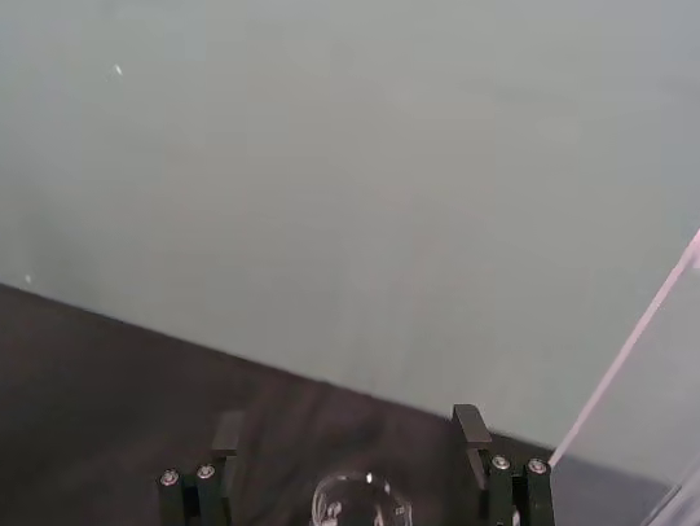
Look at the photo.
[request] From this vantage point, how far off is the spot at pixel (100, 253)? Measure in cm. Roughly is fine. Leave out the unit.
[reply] 74
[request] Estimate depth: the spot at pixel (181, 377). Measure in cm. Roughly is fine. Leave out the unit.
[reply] 29
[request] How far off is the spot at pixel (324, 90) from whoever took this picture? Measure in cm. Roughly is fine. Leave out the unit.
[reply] 59
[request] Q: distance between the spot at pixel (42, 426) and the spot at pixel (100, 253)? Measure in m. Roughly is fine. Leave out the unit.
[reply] 0.56
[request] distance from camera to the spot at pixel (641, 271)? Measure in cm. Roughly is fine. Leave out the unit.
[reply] 64
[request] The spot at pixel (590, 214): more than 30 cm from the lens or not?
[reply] Yes
